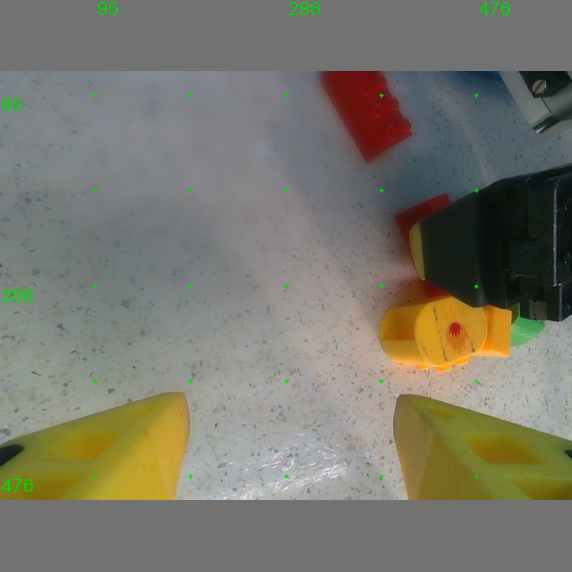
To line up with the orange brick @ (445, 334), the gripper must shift right.
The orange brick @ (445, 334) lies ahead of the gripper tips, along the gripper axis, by 104 mm.
